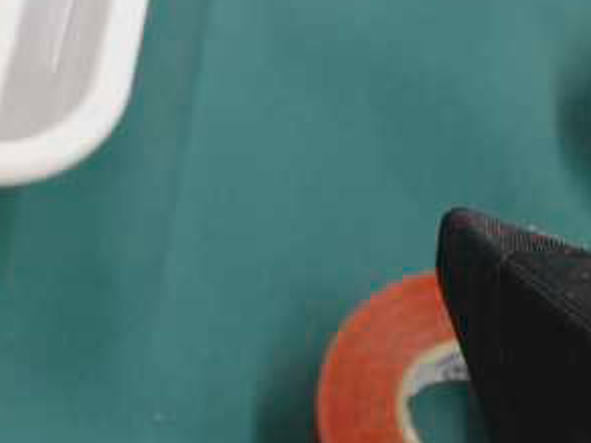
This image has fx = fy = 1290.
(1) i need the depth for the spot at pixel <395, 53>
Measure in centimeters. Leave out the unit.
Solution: 37.8
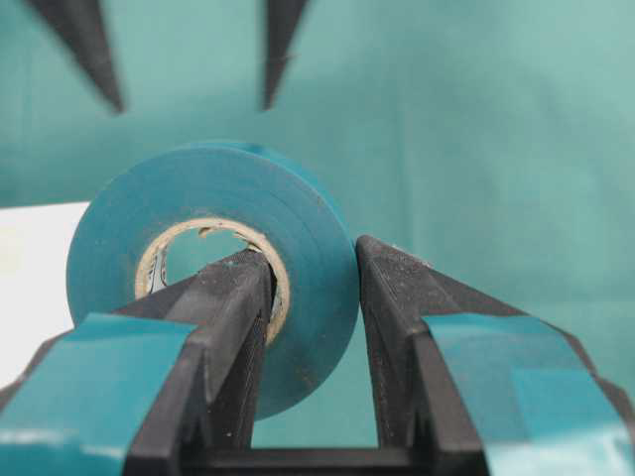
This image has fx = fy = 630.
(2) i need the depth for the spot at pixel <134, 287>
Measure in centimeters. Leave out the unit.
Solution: 14.8
